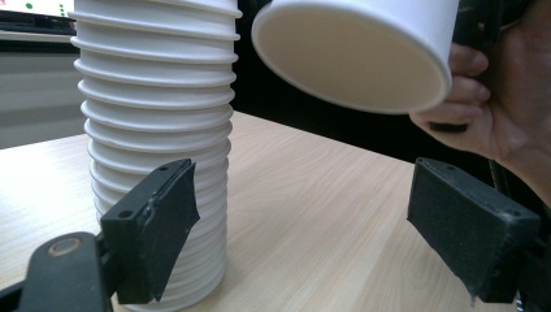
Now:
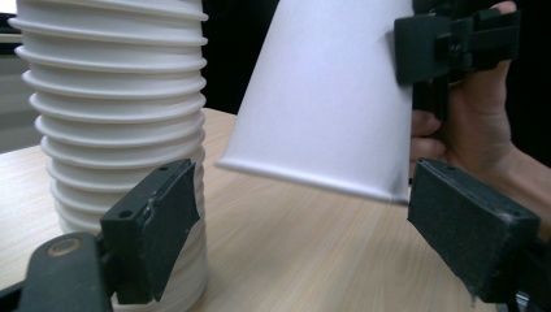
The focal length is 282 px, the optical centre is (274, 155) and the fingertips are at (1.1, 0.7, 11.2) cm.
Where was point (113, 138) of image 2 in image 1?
[151, 123]
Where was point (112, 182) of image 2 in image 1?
[147, 165]
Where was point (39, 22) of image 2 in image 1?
[94, 13]
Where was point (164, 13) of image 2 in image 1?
[202, 7]
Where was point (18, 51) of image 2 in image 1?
[73, 40]
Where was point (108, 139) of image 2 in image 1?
[146, 124]
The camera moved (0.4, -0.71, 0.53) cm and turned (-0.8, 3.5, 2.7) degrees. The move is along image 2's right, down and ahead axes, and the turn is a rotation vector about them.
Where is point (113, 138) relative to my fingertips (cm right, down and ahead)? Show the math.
In image 1: (151, 123)
Lens distortion: small
Corrected for the turn = (151, 123) rotated by (0.8, -3.5, -2.7) degrees = (128, 124)
Shift in x = 128 - 113 = 15 px
Pixels from centre = 128 - 274 = -146 px
Depth = (focal length × move right - pixels from centre × move ahead) / shift = (282 × 0.4 - (-146) × 0.53) / 15 = (112.8 - (-77.38)) / 15 = 190.18 / 15 = 12.7 cm
Right of the camera = (x - centre x) × depth / focal length = (113 - 274) × 12.7 / 282 = -7.3 cm
Down from the camera = (y - centre y) × depth / focal length = (138 - 155) × 12.7 / 282 = -0.8 cm
From the fingertips = (right, down, depth) - fingertips = (-7.3, -0.8, 12.7) - (1.1, 0.7, 11.2) = (-8.4, -1.5, 1.5) cm
Between the fingers? no
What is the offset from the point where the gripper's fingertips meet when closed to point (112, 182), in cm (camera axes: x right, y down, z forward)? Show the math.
In image 1: (147, 165)
Lens distortion: small
Corrected for the turn = (147, 165) rotated by (0.8, -3.5, -2.7) degrees = (126, 168)
Shift in x = 126 - 112 = 14 px
Pixels from centre = 126 - 274 = -148 px
Depth = (focal length × move right - pixels from centre × move ahead) / shift = (282 × 0.4 - (-148) × 0.53) / 14 = (112.8 - (-78.44)) / 14 = 191.24 / 14 = 13.7 cm
Right of the camera = (x - centre x) × depth / focal length = (112 - 274) × 13.7 / 282 = -7.9 cm
Down from the camera = (y - centre y) × depth / focal length = (182 - 155) × 13.7 / 282 = 1.3 cm
From the fingertips = (right, down, depth) - fingertips = (-7.9, 1.3, 13.7) - (1.1, 0.7, 11.2) = (-9.0, 0.6, 2.5) cm
Between the fingers? no
